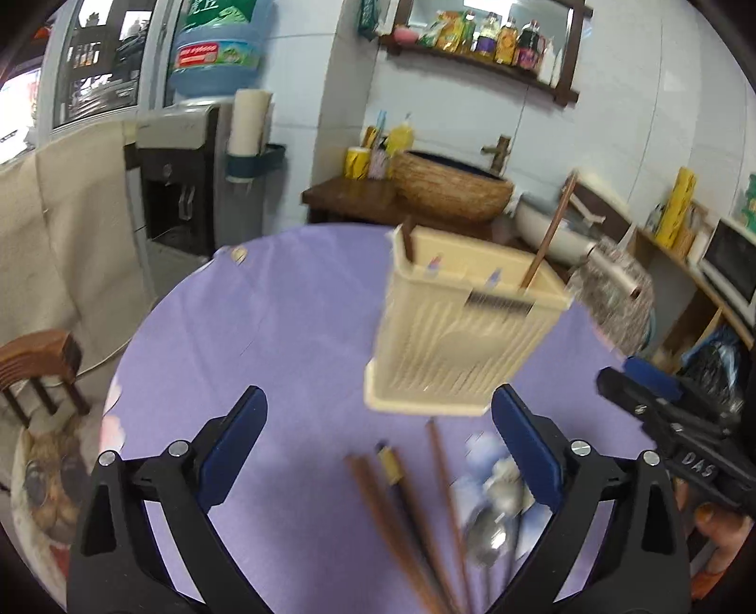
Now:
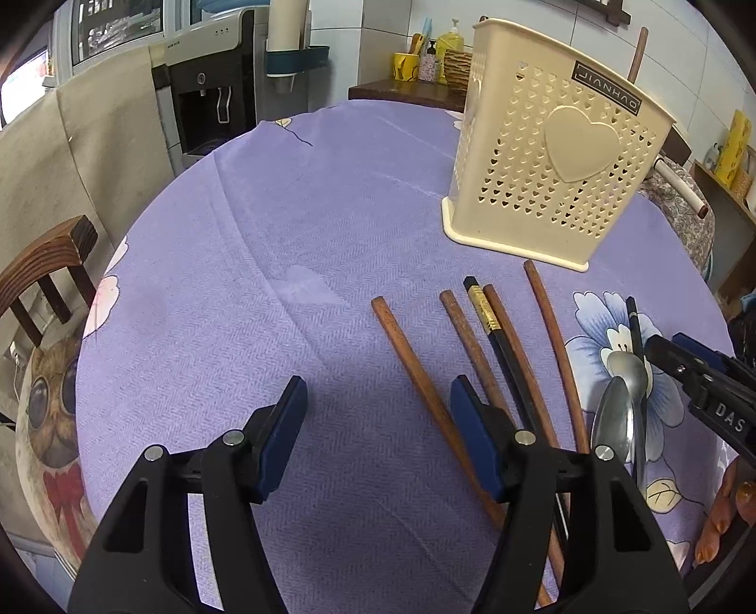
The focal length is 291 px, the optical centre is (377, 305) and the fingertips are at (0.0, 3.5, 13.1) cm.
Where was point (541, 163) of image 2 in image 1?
[438, 359]
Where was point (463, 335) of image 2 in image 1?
[371, 489]
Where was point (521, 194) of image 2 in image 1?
[424, 376]
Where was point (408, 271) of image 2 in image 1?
[335, 438]
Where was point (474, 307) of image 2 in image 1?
[382, 464]
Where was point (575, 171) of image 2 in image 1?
[466, 361]
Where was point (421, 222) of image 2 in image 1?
[348, 390]
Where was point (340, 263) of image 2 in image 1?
[286, 433]
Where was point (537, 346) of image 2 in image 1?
[428, 488]
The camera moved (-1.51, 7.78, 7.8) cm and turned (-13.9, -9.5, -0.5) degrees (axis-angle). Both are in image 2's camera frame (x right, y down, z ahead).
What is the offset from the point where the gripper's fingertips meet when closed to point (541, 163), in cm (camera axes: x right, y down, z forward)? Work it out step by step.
In image 1: (438, 359)
Lens distortion: too large to triangulate
Depth: about 14.2 cm
Right of the camera: about 10.0 cm
Down from the camera: about -8.7 cm
Offset = (right, down, depth) - fingertips = (10.0, -8.7, 14.2) - (0.0, 3.5, 13.1) = (10.0, -12.2, 1.1) cm
Would the fingertips close on that exact spot? no
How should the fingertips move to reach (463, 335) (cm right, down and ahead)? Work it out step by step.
In image 1: (371, 489)
Lens distortion: too large to triangulate
Depth: about 14.9 cm
Right of the camera = (x - centre x) * depth / focal length = (463 - 377) * 14.9 / 291 = 4.4 cm
Down from the camera = (y - centre y) * depth / focal length = (335 - 305) * 14.9 / 291 = 1.5 cm
Offset = (right, down, depth) - fingertips = (4.4, 1.5, 14.9) - (0.0, 3.5, 13.1) = (4.4, -2.0, 1.8) cm
Would the fingertips close on that exact spot? no
